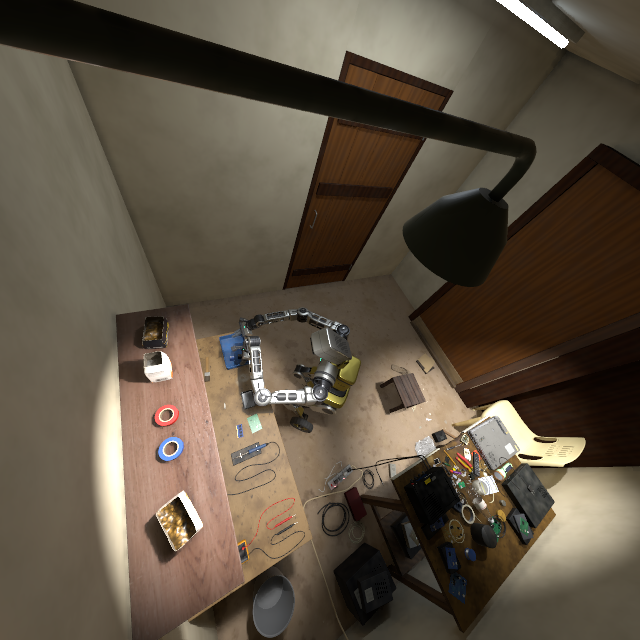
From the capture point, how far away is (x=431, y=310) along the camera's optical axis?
299.7 cm

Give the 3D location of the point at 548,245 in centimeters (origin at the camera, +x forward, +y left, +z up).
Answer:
(192.0, -184.5, 60.2)

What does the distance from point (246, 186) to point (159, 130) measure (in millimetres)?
540

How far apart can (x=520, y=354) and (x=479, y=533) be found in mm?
1572

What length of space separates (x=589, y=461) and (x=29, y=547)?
3.403 metres

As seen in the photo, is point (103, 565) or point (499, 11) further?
point (499, 11)

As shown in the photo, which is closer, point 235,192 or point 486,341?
point 235,192

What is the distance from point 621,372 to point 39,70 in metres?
3.509

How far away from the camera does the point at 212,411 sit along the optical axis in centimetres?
133.1

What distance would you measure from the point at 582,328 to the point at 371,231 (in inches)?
77.38

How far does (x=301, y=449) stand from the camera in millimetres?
2067

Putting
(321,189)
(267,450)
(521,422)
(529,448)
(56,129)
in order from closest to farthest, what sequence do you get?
(56,129) → (267,450) → (321,189) → (529,448) → (521,422)

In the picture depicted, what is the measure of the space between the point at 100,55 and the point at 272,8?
1615mm

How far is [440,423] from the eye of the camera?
2602 millimetres

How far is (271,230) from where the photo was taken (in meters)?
2.092

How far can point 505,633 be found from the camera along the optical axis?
1.158 meters

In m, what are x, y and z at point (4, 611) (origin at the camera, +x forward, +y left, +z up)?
(0.281, 0.372, -0.344)

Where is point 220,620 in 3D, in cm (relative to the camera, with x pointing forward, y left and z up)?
(144.9, 60.6, -183.1)

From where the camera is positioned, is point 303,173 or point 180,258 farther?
point 180,258

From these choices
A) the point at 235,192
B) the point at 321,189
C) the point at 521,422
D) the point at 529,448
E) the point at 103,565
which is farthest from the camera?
the point at 521,422

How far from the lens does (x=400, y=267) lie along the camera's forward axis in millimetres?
3532

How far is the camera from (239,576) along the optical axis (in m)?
0.623

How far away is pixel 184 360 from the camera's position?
2.824ft
